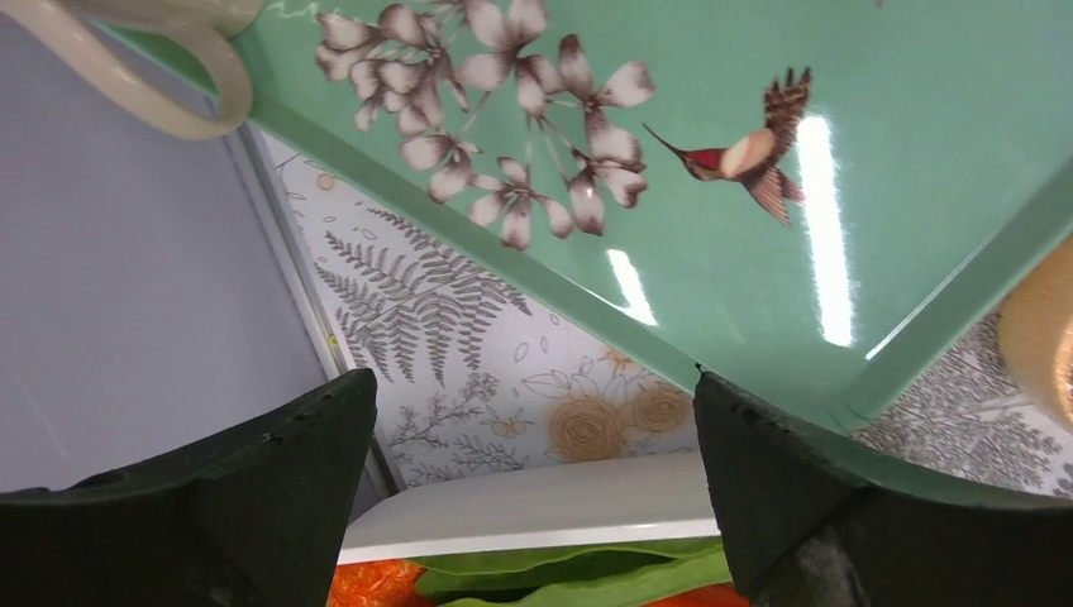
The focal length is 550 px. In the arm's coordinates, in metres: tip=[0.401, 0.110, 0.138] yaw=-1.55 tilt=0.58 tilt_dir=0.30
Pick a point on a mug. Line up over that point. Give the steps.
Mug: pixel (195, 24)
Spot straight below the gripper: (579, 271)
Error right in the image ≈ -0.162 m
Error up in the image ≈ 0.108 m
Image right, in the arm's axes = (cos(yaw), sin(yaw)) = (cos(-1.55), sin(-1.55)) = (0.021, -1.000)
Image up, in the arm's axes = (-sin(yaw), cos(yaw)) = (1.000, 0.021)
Move = error right * image right + error up * image up = -0.162 * (0.021, -1.000) + 0.108 * (1.000, 0.021) = (0.105, 0.164) m
New position = tip + move = (0.401, 0.110) + (0.105, 0.164) = (0.506, 0.274) m
Distance to move = sqrt(0.105^2 + 0.164^2) = 0.195 m
Lined up before the move (within 0.02 m)? 0.195 >= 0.02, so no
